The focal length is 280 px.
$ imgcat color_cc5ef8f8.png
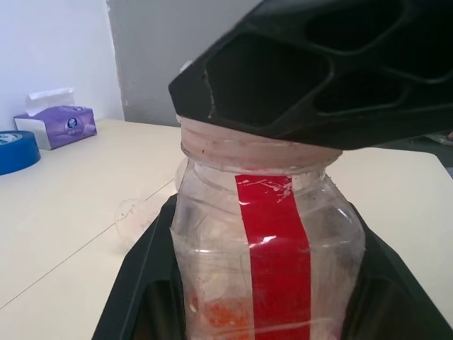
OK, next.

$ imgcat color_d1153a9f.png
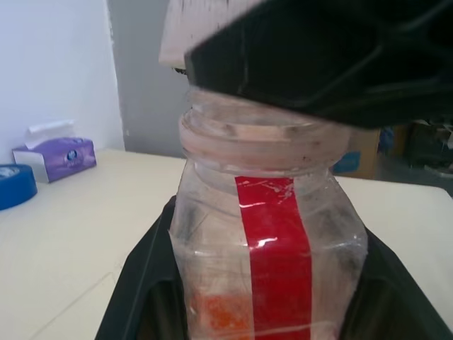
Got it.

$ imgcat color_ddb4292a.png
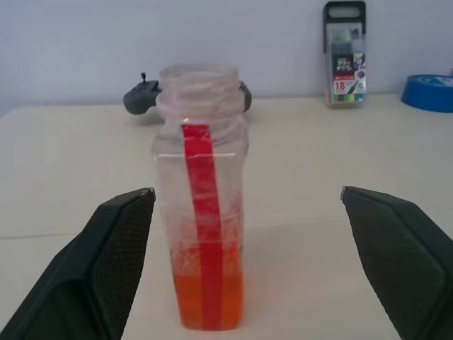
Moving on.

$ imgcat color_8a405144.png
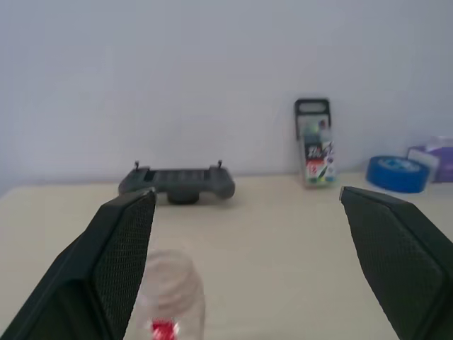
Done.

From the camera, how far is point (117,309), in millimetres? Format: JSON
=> {"estimate_mm": 68}
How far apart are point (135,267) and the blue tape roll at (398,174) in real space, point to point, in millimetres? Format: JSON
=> {"estimate_mm": 647}
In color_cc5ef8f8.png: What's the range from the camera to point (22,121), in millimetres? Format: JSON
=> {"estimate_mm": 557}
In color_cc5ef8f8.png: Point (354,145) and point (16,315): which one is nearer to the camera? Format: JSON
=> {"estimate": "point (354,145)"}
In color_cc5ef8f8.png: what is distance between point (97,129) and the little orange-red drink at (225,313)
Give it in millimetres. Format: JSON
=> {"estimate_mm": 725}
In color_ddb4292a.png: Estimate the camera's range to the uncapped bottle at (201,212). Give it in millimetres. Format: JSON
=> {"estimate_mm": 135}
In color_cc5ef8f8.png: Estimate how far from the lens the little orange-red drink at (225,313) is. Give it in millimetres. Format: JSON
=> {"estimate_mm": 61}
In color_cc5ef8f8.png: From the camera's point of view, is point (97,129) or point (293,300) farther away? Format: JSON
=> {"estimate": "point (97,129)"}
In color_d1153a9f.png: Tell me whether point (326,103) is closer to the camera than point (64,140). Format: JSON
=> {"estimate": true}
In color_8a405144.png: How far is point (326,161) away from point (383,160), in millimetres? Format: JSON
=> {"estimate_mm": 173}
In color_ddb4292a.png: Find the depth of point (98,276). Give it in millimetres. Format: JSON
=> {"estimate_mm": 61}
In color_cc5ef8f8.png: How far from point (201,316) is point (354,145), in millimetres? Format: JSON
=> {"estimate_mm": 50}
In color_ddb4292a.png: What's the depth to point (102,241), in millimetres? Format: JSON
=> {"estimate_mm": 65}
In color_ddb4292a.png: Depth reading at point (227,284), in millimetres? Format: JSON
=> {"estimate_mm": 162}
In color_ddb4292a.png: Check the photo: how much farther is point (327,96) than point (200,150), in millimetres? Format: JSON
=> {"estimate_mm": 437}
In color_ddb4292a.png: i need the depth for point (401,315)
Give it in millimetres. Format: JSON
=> {"estimate_mm": 69}
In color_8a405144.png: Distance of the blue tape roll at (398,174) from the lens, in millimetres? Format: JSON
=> {"estimate_mm": 595}
